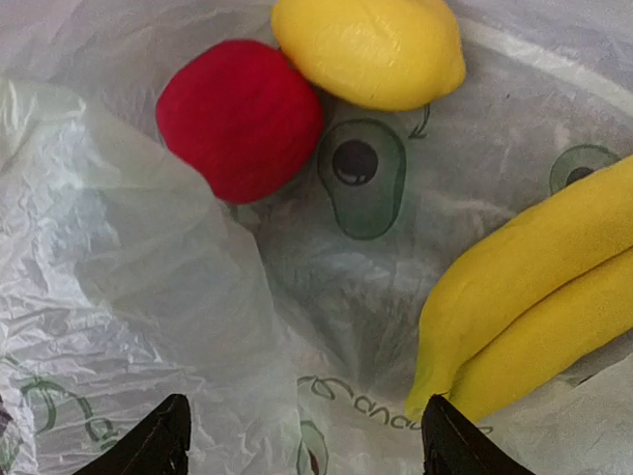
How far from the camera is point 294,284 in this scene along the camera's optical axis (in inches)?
7.44

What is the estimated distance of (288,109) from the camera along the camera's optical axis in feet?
0.45

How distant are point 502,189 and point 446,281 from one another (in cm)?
6.3

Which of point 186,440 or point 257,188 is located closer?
point 186,440

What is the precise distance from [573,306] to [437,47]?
114mm

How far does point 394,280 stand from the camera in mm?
171

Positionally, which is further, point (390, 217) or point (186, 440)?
point (390, 217)

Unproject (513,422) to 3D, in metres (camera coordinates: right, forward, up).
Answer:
(0.100, 0.144, -0.093)

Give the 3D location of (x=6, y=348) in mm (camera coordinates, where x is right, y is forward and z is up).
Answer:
(-96, 77, -35)

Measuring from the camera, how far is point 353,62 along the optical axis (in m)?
0.12

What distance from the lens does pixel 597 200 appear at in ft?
0.37

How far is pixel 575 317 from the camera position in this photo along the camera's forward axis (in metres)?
0.11

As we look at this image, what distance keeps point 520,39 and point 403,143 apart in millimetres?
89

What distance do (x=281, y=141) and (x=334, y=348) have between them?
0.11 m

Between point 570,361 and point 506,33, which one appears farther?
point 506,33

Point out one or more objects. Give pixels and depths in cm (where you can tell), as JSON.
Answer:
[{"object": "red apple", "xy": [237, 117], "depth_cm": 13.2}, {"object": "yellow lemon-shaped fruit", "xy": [368, 44], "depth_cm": 11.6}, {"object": "film", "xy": [118, 298]}]

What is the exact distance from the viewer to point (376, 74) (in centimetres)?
12.3

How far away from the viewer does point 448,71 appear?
0.12 m
